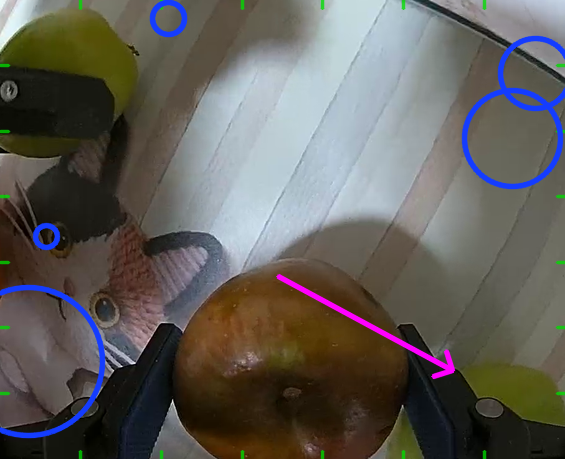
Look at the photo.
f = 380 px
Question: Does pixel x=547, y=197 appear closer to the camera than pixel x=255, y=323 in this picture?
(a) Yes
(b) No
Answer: (b)

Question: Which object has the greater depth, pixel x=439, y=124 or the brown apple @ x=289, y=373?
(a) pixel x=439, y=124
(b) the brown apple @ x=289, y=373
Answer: (a)

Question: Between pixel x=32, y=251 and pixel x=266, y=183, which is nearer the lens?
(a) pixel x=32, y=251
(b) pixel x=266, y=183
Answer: (b)

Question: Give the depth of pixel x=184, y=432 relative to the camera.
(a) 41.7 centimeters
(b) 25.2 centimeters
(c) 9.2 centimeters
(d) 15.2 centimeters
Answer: (d)

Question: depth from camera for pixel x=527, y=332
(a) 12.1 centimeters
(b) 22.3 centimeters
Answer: (a)

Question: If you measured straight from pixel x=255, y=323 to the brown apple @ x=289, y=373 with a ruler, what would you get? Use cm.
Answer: 1.4 centimeters

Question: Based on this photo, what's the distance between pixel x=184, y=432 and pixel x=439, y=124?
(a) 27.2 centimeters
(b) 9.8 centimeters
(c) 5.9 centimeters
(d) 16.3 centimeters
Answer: (d)

